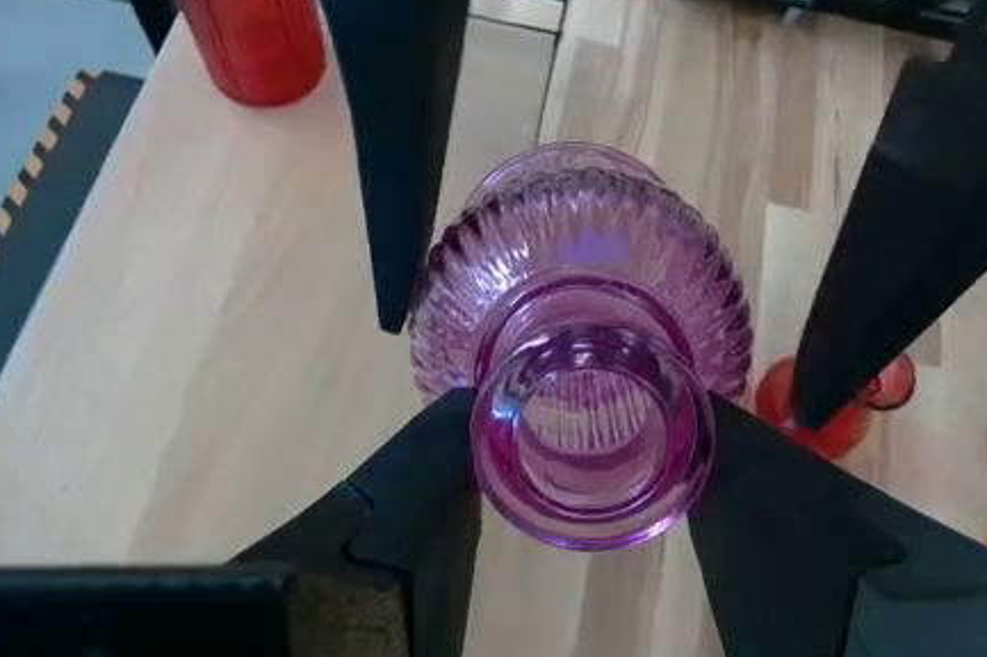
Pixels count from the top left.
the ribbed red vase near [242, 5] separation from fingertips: 11 inches.
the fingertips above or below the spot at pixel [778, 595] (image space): Above.
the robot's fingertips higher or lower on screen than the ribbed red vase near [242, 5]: Lower.
